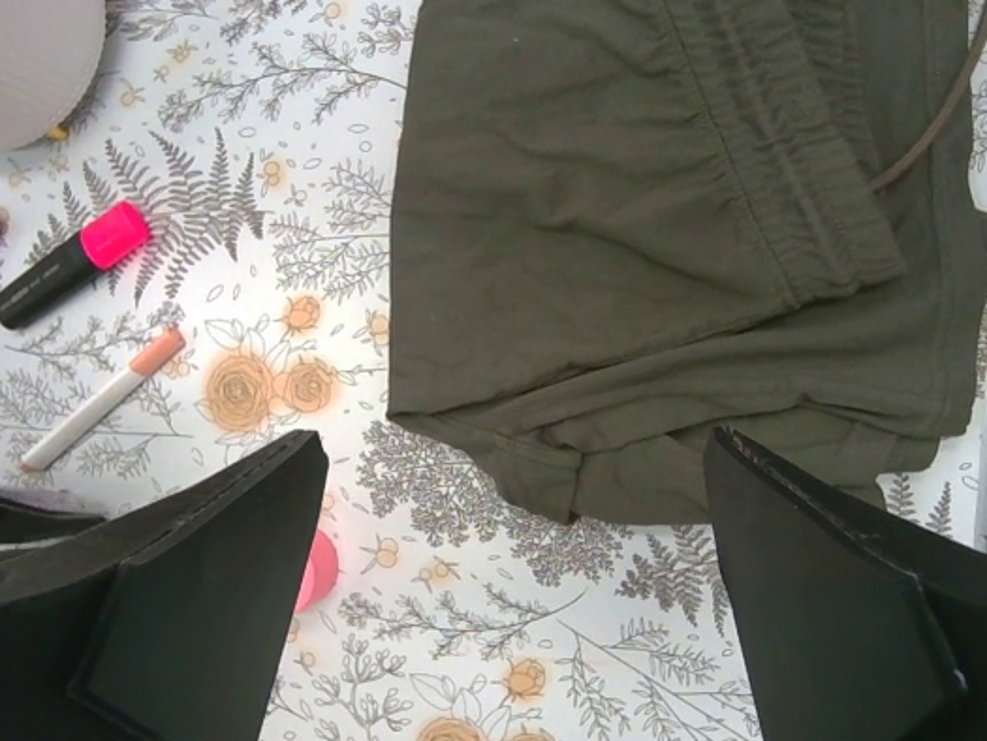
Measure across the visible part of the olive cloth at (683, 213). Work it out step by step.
Physical size ~ 27.3 cm
Opposite edges: (393, 213), (980, 213)
Size in pixels = 980 - 393 = 587 px
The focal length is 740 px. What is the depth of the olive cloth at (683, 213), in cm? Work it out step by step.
Distance from the camera = focal length * physical size / size in pixels = 740 * 27.3 / 587 = 34.4 cm
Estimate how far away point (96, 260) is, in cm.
41.0
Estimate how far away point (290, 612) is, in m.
0.129
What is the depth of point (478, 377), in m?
0.354
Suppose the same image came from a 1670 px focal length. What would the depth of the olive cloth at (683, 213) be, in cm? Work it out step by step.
Distance from the camera = focal length * physical size / size in pixels = 1670 * 27.3 / 587 = 77.7 cm
